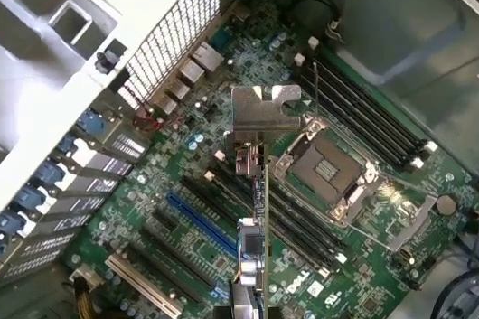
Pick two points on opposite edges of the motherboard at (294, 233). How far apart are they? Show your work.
Actual span ≈ 28.6 cm
Edges: (159, 130), (393, 309)
Span in pixels = √((393 − 159)² + (309 − 130)²) = 295 px
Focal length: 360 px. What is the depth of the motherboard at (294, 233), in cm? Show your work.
Distance from the camera = focal length × actual span ÷ span in pixels = 360 × 28.6 ÷ 295 = 34.9 cm
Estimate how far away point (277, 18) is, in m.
0.34
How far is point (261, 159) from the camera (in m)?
0.15
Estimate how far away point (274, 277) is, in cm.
34.5
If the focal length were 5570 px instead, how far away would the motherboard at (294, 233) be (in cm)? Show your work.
Distance from the camera = focal length × actual span ÷ span in pixels = 5570 × 28.6 ÷ 295 = 540.0 cm
